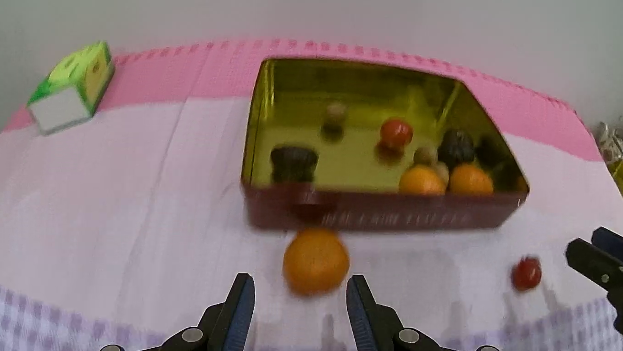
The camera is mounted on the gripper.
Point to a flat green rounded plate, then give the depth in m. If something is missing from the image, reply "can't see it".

can't see it

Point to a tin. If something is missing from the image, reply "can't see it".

(x=371, y=214)

